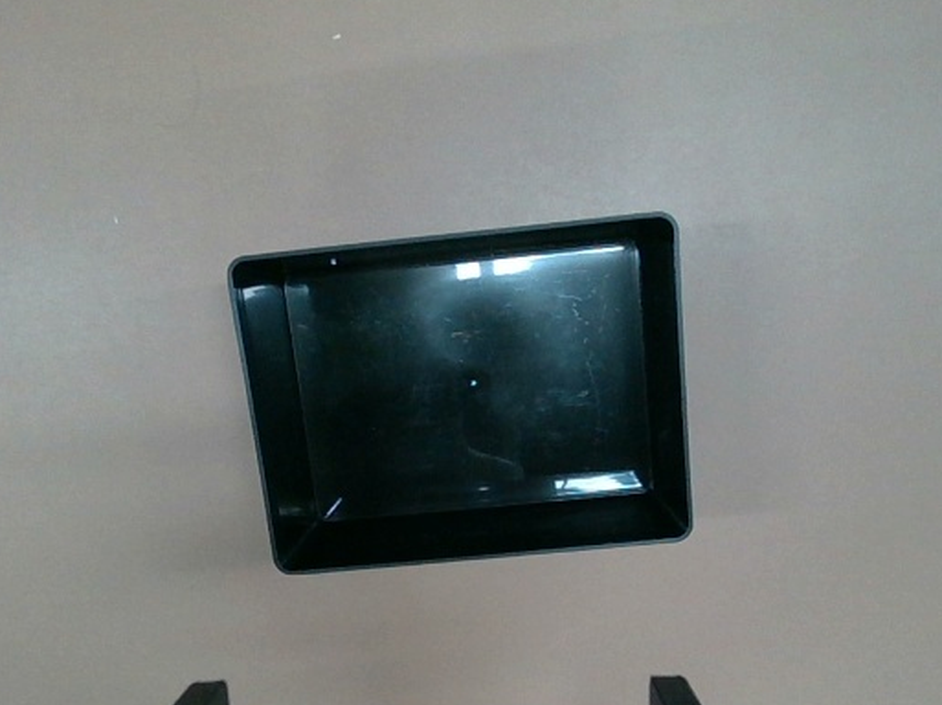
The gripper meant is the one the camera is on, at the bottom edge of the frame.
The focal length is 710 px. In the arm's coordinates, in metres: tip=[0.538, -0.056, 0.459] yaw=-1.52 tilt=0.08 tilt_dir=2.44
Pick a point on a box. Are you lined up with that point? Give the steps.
Box: at (678, 373)
Where the gripper would land: (498, 409)
Offset right in the picture: about 0.136 m
Offset up in the picture: about 0.034 m
Picture right, in the arm's axes = (cos(yaw), sin(yaw)) = (cos(-1.52), sin(-1.52)) = (0.051, -0.999)
Picture up, in the arm's axes = (-sin(yaw), cos(yaw)) = (0.999, 0.051)
Move = offset right * picture right + offset up * picture up = 0.136 * (0.051, -0.999) + 0.034 * (0.999, 0.051) = (0.041, -0.134) m
Target = tip + move = (0.538, -0.056) + (0.041, -0.134) = (0.579, -0.190) m
Distance to move = sqrt(0.041^2 + (-0.134)^2) = 0.140 m
Lined up (within 0.02 m)? 0.140 >= 0.02, so no
